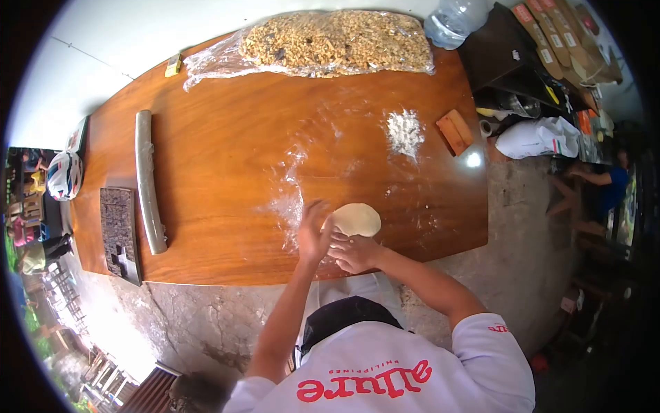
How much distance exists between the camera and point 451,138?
58.5cm

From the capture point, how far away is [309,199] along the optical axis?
0.598 meters

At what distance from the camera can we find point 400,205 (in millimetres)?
615

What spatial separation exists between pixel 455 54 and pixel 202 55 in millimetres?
948

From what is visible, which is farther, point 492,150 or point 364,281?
point 492,150

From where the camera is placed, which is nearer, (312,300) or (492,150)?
(312,300)

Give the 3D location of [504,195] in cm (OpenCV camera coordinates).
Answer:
(153.8, -9.0, 141.0)

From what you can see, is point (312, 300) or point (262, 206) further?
point (312, 300)

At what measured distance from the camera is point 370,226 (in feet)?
1.703

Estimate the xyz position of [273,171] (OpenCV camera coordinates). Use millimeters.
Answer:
(-161, -101, 592)

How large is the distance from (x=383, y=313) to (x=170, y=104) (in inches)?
37.66

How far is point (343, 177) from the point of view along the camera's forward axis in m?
0.601

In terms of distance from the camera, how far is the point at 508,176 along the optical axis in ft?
4.521

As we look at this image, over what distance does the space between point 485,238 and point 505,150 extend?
114.7 cm

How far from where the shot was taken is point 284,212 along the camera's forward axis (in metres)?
0.603

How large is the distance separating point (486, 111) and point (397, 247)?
4.270 feet

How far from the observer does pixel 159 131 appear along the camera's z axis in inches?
21.77

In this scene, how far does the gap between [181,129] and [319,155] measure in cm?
48.8

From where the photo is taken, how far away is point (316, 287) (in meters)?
0.826

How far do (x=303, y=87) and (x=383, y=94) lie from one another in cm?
24.5

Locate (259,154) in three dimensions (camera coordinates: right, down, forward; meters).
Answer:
(-0.204, -0.150, 0.587)
